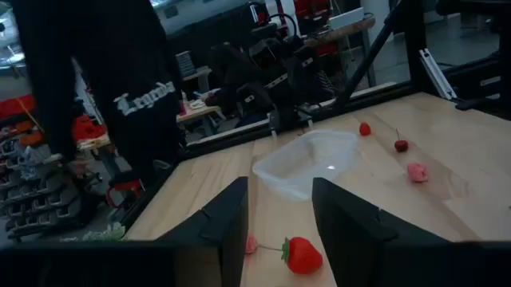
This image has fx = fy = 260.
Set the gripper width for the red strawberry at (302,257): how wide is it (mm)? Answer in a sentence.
My estimate is 47 mm.
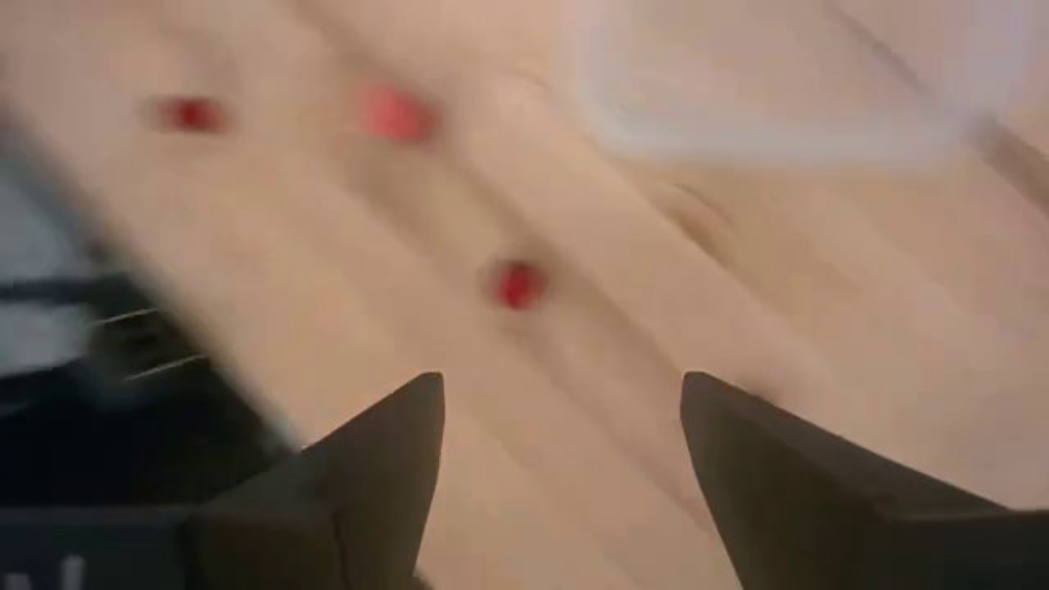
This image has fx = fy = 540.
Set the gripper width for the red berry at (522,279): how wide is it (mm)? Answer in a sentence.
My estimate is 22 mm.
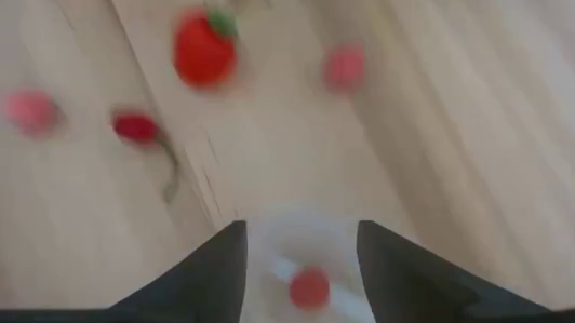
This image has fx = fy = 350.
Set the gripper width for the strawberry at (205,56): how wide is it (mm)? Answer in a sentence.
My estimate is 37 mm.
